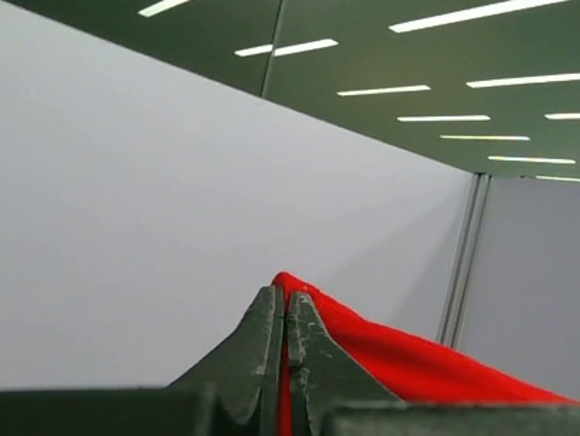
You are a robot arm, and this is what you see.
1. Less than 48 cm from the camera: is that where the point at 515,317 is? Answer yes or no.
no
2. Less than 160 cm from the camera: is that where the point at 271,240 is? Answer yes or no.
yes
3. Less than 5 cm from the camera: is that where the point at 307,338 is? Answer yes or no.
no
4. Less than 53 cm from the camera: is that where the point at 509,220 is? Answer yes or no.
no
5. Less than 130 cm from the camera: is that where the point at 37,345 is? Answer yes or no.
yes
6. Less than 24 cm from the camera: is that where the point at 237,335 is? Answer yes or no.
yes
